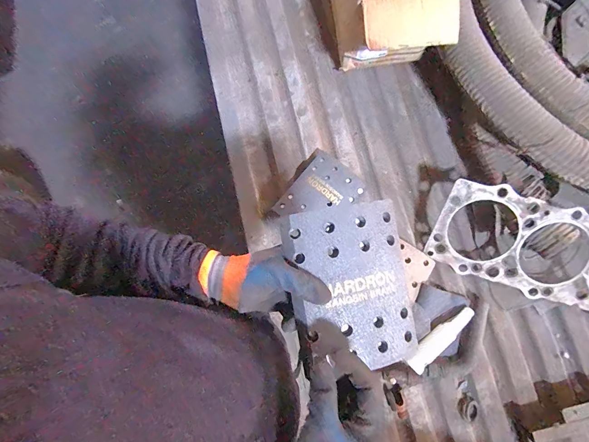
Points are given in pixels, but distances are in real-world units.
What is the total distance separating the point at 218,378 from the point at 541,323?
0.82 meters

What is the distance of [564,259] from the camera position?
786 mm

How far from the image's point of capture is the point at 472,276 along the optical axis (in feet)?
2.64

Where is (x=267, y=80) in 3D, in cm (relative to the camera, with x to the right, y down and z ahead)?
(-7.5, -39.7, 91.4)

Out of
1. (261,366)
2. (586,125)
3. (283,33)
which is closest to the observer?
(261,366)

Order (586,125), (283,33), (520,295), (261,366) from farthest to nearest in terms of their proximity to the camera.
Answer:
(283,33) → (520,295) → (586,125) → (261,366)

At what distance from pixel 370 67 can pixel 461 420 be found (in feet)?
2.93

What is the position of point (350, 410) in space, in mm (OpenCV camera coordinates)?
(52, 178, 306)

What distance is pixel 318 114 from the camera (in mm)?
888

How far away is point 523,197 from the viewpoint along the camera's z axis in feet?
2.36

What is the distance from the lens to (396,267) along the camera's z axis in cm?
41.4

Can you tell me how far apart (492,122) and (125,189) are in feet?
2.94

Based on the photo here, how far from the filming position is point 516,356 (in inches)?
30.92

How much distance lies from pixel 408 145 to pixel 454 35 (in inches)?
10.22

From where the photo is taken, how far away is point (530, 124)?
69.0 centimetres

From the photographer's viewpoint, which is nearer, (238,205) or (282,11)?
(238,205)

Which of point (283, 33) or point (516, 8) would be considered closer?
point (516, 8)

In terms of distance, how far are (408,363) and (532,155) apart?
534 millimetres

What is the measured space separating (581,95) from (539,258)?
37.4 cm

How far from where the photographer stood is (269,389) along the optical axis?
335mm

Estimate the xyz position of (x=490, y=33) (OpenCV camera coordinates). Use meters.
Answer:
(0.455, -0.436, 0.754)

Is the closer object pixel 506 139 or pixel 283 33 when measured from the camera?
pixel 506 139

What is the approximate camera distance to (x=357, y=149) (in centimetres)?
86.0
